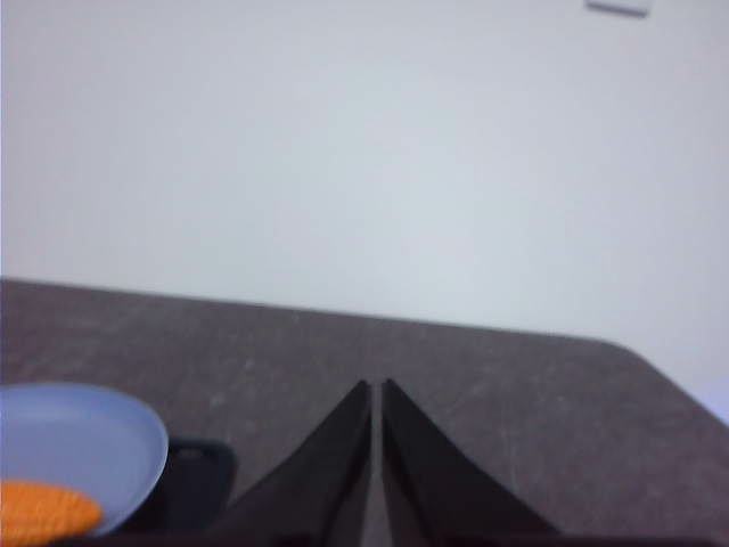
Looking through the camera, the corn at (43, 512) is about 28.5 centimetres away.
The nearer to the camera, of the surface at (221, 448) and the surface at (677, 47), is the surface at (221, 448).
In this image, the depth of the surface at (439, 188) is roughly 71.5 centimetres.
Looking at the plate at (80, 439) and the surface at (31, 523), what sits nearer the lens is the surface at (31, 523).
